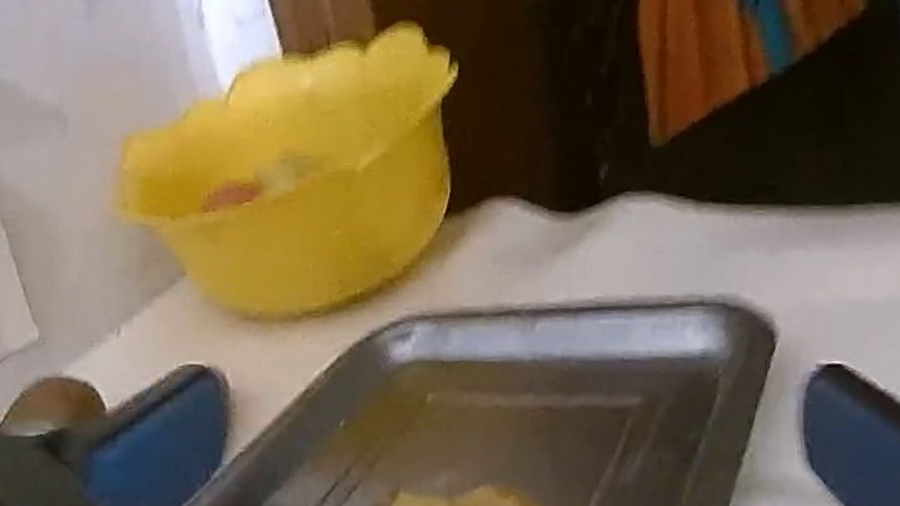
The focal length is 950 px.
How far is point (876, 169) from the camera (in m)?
1.389
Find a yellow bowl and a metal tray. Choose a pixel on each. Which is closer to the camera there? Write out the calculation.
Yellow bowl: at (303, 125), depth: about 61.5 cm
Metal tray: at (618, 414), depth: about 35.9 cm
Depths: 35.9 < 61.5
Closer: metal tray
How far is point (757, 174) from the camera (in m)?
1.102
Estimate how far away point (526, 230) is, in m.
0.562
